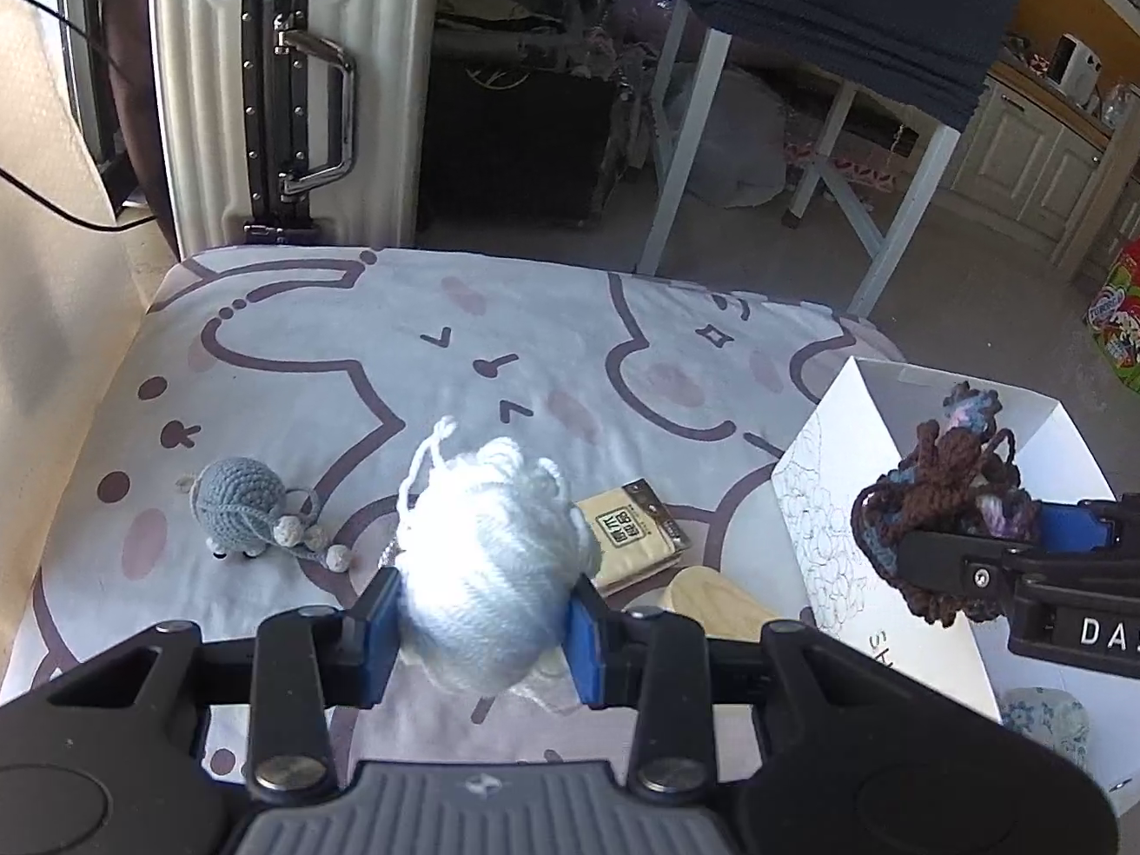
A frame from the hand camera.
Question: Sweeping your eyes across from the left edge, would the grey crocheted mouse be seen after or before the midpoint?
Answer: before

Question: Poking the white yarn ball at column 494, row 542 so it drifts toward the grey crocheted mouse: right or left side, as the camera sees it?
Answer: right

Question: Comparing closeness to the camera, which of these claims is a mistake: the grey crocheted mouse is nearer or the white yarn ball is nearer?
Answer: the grey crocheted mouse is nearer

